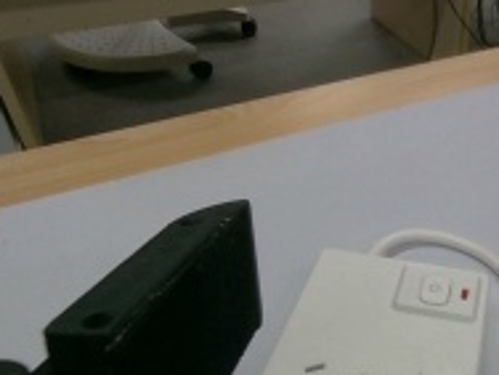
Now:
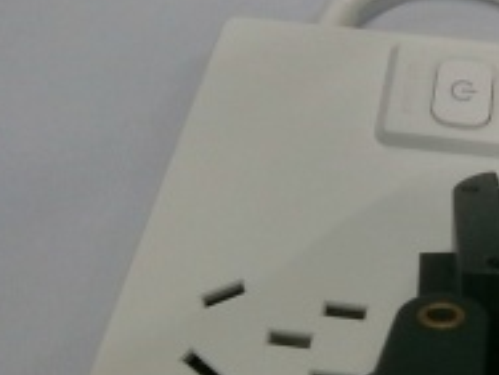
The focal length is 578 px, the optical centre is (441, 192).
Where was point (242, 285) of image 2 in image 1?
[323, 365]
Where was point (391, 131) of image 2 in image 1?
[399, 304]
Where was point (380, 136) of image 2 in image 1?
[393, 306]
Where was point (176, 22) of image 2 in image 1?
[289, 249]
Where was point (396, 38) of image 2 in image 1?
[405, 263]
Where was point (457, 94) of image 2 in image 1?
[433, 289]
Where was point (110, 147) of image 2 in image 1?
hidden
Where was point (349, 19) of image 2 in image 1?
[382, 253]
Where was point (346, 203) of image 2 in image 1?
[375, 334]
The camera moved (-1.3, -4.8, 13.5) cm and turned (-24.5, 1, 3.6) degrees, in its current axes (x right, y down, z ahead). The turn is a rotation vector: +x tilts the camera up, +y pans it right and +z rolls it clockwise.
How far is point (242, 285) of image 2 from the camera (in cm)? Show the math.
Same point in image 1: (323, 365)
Lens distortion: small
Corrected for the turn = (323, 365) rotated by (24.5, -1, -3.6) degrees = (320, 120)
Disparity in y = 120 - 285 = -165 px
Pixels from centre = 120 - 192 = -72 px
Depth = (focal length * move down - pixels from centre * move ahead) / disparity = (578 * (-4.8) - (-72) * 13.5) / (-165) = (-2774.4 - (-972)) / (-165) = -1802.4 / (-165) = 10.9 cm
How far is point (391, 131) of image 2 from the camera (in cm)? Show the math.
Same point in image 1: (399, 304)
Lens distortion: small
Corrected for the turn = (399, 304) rotated by (24.5, -1, -3.6) degrees = (388, 56)
Disparity in y = 56 - 131 = -75 px
Pixels from centre = 56 - 192 = -136 px
Depth = (focal length * move down - pixels from centre * move ahead) / disparity = (578 * (-4.8) - (-136) * 13.5) / (-75) = (-2774.4 - (-1836)) / (-75) = -938.4 / (-75) = 12.5 cm
